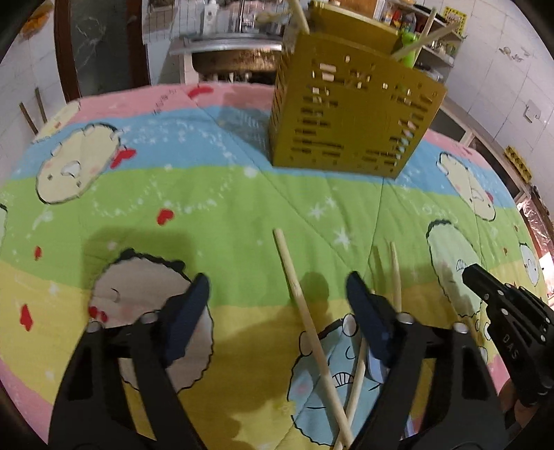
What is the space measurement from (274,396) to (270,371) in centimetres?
1.7

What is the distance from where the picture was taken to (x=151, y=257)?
130 mm

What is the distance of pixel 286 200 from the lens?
176 millimetres

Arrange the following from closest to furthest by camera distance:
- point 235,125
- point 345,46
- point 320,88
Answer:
point 345,46 < point 320,88 < point 235,125

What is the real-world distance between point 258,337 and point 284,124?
159 mm

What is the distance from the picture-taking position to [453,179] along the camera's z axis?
0.823ft

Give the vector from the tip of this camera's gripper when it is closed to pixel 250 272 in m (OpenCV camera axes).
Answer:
(-0.017, 0.000, 0.007)

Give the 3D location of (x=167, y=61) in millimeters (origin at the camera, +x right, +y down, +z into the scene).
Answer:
(-684, -997, 931)

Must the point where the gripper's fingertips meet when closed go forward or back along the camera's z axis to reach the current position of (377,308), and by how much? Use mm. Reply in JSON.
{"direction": "back", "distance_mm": 49}

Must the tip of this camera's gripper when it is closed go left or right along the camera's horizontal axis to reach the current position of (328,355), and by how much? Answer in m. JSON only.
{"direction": "right", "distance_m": 0.033}

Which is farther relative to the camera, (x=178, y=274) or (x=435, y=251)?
(x=435, y=251)

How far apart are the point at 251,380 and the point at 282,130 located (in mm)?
185

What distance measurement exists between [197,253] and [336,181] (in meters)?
0.142

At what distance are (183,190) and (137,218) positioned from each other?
0.045 m

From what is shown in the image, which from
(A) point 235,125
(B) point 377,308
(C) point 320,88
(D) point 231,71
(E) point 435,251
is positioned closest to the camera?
(B) point 377,308

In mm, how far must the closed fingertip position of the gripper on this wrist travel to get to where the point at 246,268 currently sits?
22

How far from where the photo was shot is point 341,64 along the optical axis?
0.393 ft

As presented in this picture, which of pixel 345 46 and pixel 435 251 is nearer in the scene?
pixel 345 46

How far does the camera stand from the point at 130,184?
159mm

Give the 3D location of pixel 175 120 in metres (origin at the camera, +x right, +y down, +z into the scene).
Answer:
(-0.123, -0.121, 0.217)

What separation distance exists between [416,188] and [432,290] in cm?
13.1

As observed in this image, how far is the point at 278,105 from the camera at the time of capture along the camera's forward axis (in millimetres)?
173

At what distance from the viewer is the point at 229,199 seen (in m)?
0.166

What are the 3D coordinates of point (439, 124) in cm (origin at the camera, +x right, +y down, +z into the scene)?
(110.3, -65.3, 103.2)

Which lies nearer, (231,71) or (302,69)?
(302,69)

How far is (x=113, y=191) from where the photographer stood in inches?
5.98

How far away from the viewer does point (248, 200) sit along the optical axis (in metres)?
0.168
